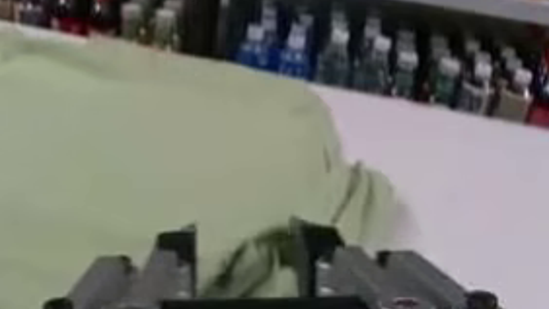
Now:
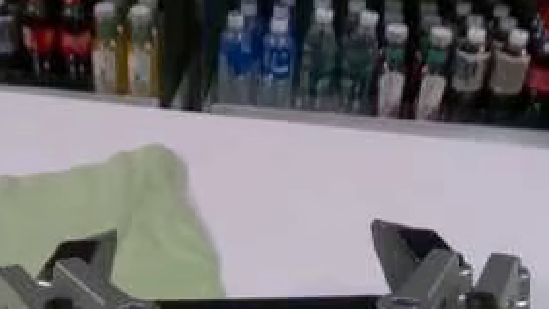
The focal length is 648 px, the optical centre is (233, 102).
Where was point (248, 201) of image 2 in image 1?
[275, 138]
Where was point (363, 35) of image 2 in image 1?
[375, 60]
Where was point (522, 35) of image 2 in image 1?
[526, 75]
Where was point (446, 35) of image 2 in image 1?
[454, 67]
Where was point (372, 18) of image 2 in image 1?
[386, 44]
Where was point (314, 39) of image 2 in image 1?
[328, 59]
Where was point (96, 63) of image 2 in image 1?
hidden
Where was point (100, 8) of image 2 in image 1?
[126, 8]
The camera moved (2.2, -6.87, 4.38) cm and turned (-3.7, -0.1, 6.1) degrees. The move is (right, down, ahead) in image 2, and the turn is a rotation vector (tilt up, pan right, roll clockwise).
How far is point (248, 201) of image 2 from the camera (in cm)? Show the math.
In image 1: (275, 138)
Lens distortion: small
Corrected for the turn = (275, 138) rotated by (3.7, 0.1, -6.1) degrees = (277, 91)
Shift in y = 91 - 201 = -110 px
Pixels from centre = 91 - 102 = -11 px
Depth = (focal length * move down - pixels from centre * move ahead) / shift = (648 * (-6.87) - (-11) * 4.38) / (-110) = (-4451.76 - (-48.18)) / (-110) = -4403.58 / (-110) = 40.0 cm
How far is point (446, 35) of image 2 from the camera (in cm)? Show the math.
In image 1: (454, 67)
Lens distortion: small
Corrected for the turn = (454, 67) rotated by (3.7, 0.1, -6.1) degrees = (450, 1)
Shift in y = 1 - 35 = -34 px
Pixels from centre = 1 - 102 = -101 px
Depth = (focal length * move down - pixels from centre * move ahead) / shift = (648 * (-6.87) - (-101) * 4.38) / (-34) = (-4451.76 - (-442.38)) / (-34) = -4009.38 / (-34) = 117.9 cm
